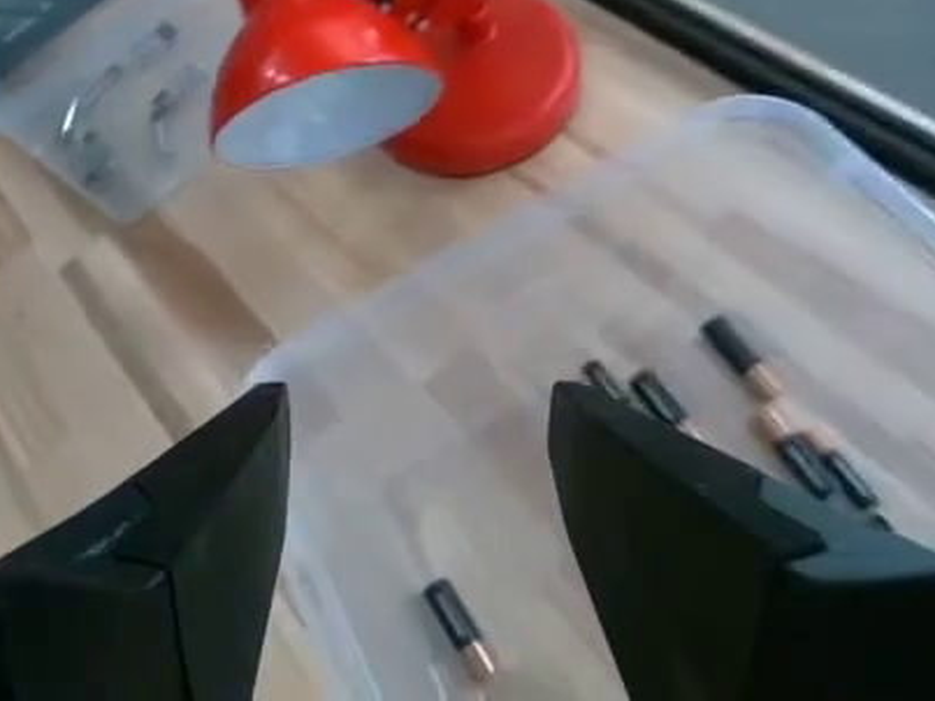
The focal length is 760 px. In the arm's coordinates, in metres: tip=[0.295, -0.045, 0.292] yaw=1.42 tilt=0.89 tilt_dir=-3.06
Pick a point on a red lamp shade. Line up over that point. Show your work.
Red lamp shade: at (328, 77)
Going straight down, the gripper lands at: (548, 610)
Gap right in the picture ~ -0.066 m
Gap up in the picture ~ 0.213 m
Picture right, in the arm's axes = (cos(yaw), sin(yaw)) = (cos(1.42), sin(1.42)) = (0.150, 0.989)
Picture up, in the arm's axes = (-sin(yaw), cos(yaw)) = (-0.989, 0.150)
Move = gap right * picture right + gap up * picture up = -0.066 * (0.150, 0.989) + 0.213 * (-0.989, 0.150) = (-0.221, -0.033) m
Goal = tip + move = (0.295, -0.045) + (-0.221, -0.033) = (0.074, -0.078) m
Distance to move = sqrt((-0.221)**2 + (-0.033)**2) = 0.223 m
Lined up to begin with (within 0.02 m)? 0.223 >= 0.02, so no
